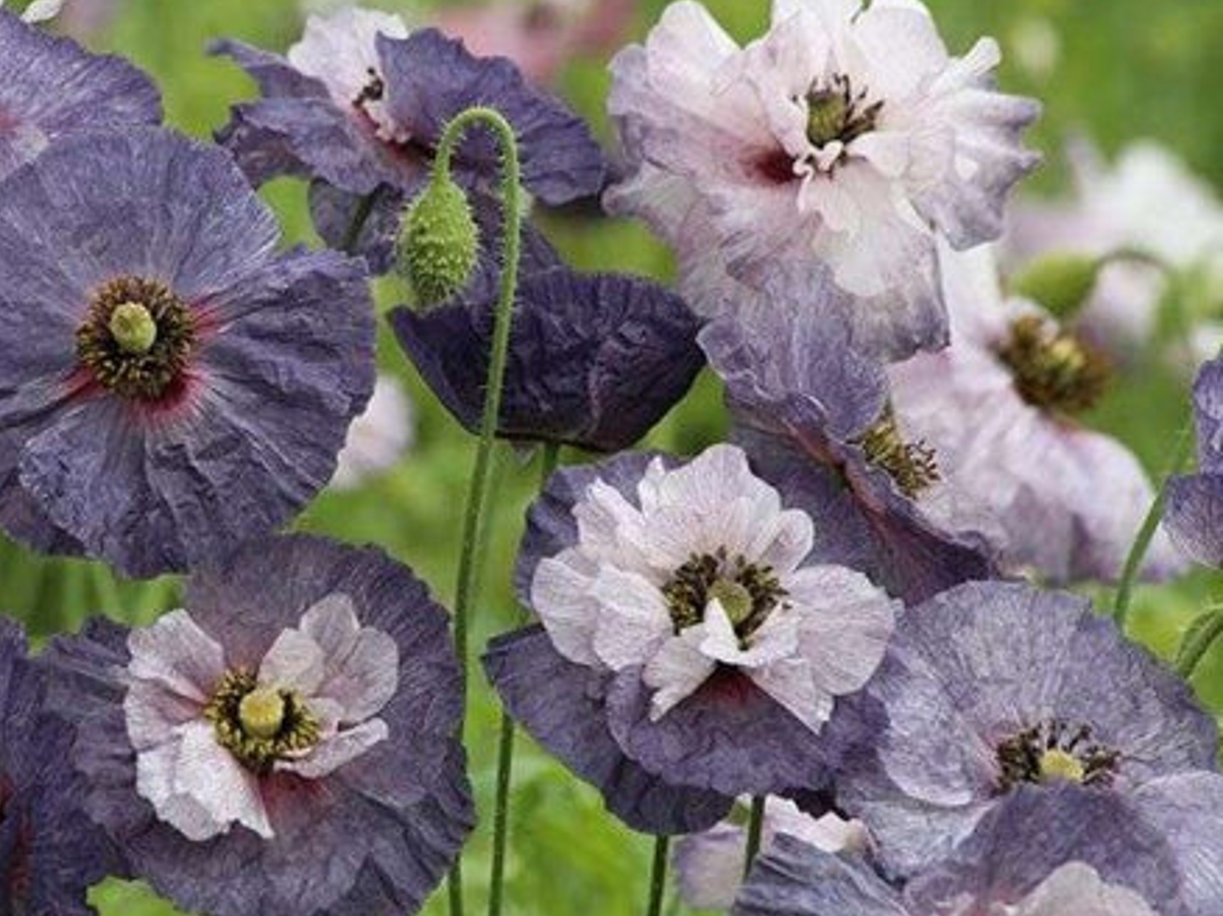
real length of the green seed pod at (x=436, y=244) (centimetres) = 2
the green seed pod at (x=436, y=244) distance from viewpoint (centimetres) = 78
